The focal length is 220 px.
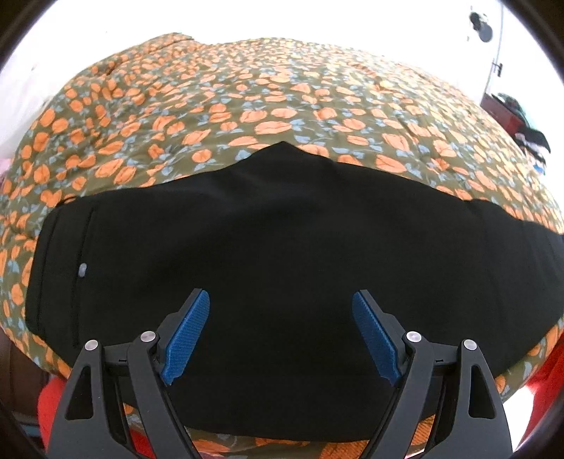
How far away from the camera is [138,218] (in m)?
0.18

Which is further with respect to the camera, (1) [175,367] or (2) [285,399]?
(2) [285,399]

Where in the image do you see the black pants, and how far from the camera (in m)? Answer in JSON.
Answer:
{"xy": [275, 247], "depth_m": 0.162}

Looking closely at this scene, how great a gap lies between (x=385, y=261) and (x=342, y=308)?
5.2cm

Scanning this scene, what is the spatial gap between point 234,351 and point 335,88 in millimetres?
537

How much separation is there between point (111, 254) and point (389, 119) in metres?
0.46

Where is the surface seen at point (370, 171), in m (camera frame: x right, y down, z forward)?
(0.095, -0.065, 0.207)

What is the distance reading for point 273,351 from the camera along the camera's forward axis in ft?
0.40

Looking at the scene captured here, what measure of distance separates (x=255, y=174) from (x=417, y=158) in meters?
0.24

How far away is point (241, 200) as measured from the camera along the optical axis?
0.616 feet

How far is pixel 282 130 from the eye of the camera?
0.29 meters

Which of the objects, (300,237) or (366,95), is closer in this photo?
(300,237)

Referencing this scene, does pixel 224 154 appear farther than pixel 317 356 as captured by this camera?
Yes

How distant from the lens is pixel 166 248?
0.16 metres

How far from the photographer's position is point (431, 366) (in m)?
0.05

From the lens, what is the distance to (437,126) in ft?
1.08

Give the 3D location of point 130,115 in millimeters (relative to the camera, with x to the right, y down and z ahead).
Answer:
(-392, -309, 407)

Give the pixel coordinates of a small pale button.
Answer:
(82, 270)

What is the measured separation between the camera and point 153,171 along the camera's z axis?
251mm
